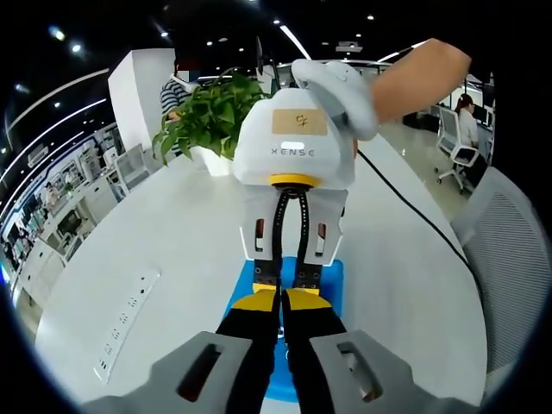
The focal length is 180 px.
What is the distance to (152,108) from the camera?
2.02 meters

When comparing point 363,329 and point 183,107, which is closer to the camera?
point 363,329

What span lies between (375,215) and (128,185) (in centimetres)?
243.2

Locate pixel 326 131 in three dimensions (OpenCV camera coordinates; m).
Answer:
(0.021, -0.034, 0.074)

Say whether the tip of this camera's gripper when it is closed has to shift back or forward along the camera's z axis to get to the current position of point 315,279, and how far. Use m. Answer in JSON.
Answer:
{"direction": "forward", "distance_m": 0.025}

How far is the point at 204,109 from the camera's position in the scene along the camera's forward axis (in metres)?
0.42

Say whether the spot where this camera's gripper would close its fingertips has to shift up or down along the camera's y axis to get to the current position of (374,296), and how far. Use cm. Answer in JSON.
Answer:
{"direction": "down", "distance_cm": 6.2}

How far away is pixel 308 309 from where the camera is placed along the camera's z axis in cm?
7.9

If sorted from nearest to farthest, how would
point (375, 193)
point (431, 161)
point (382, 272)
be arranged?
point (382, 272) < point (375, 193) < point (431, 161)

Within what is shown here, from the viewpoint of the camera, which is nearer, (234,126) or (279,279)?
(279,279)

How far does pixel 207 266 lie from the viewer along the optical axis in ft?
0.96

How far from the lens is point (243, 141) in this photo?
83 millimetres

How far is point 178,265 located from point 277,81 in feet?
5.89

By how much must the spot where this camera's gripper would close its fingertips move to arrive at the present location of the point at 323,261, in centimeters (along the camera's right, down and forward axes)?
(3.2, -1.5, 2.5)

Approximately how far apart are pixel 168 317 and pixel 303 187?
285mm

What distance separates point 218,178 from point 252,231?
494 millimetres

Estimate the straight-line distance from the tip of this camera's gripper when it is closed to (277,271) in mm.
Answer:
30

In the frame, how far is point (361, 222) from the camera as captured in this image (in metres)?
0.32

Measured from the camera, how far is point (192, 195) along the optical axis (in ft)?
1.71

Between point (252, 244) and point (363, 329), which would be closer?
point (252, 244)

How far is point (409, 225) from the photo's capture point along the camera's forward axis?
286 millimetres

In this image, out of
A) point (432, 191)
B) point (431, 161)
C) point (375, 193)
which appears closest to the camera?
point (375, 193)

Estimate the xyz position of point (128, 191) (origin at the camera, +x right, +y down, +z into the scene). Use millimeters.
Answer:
(-1836, -203, 1655)

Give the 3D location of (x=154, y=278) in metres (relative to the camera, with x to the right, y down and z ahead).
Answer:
(-0.242, 0.136, 0.273)

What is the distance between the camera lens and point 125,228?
431 millimetres

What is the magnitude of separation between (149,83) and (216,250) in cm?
318.6

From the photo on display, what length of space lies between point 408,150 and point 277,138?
3.35m
